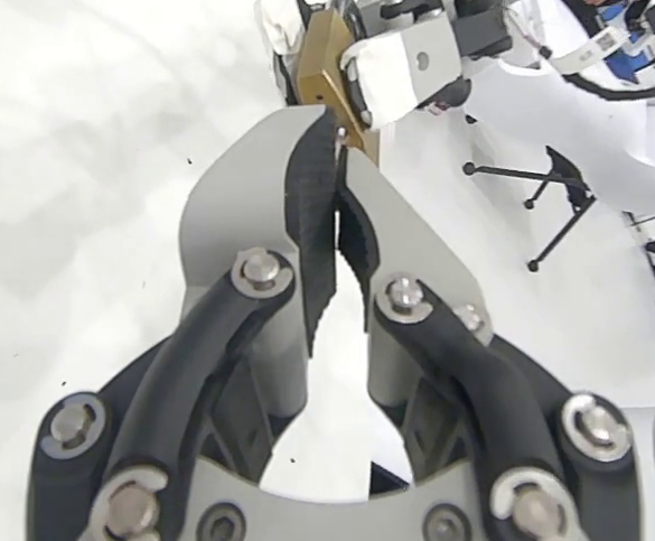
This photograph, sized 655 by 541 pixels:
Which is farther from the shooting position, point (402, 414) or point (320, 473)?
point (320, 473)

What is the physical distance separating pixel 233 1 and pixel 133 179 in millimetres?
194

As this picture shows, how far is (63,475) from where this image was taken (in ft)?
0.24

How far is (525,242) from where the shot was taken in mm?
2817

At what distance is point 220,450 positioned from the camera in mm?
82

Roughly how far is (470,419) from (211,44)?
339 mm

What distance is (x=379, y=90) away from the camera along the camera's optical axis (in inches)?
5.19

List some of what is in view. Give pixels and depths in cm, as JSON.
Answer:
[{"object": "lock", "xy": [323, 67], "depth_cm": 12.6}]

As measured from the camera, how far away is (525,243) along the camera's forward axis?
9.199 ft

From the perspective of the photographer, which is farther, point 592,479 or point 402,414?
point 402,414

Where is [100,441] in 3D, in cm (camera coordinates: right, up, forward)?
(-3.0, -2.2, 7.7)

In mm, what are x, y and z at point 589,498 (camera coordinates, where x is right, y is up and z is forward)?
(33, -29, 72)

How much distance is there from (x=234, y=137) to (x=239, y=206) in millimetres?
259

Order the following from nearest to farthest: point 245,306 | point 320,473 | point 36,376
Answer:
point 245,306 → point 36,376 → point 320,473

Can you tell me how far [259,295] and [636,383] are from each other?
4207mm

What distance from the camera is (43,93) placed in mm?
247

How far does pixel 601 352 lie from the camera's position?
10.698 feet

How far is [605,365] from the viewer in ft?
10.58
